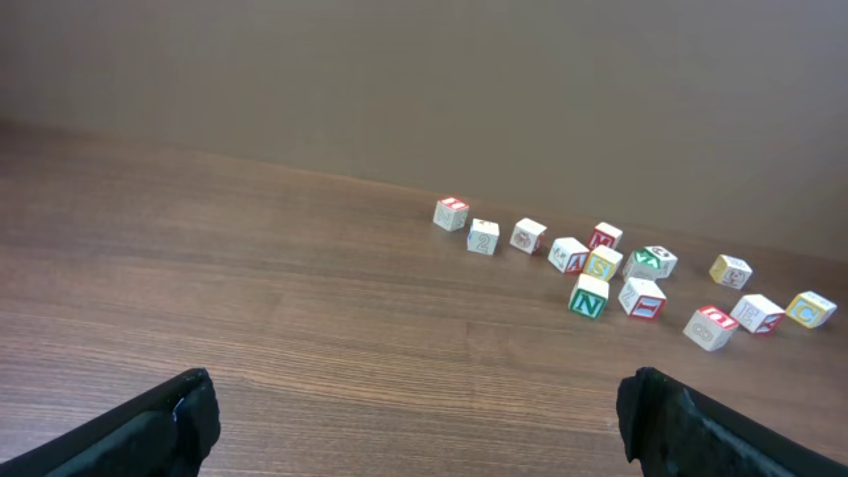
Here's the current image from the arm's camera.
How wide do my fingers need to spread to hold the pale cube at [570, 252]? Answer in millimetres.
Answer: I'd estimate 39mm.
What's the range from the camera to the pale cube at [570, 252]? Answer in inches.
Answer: Its depth is about 19.4in.
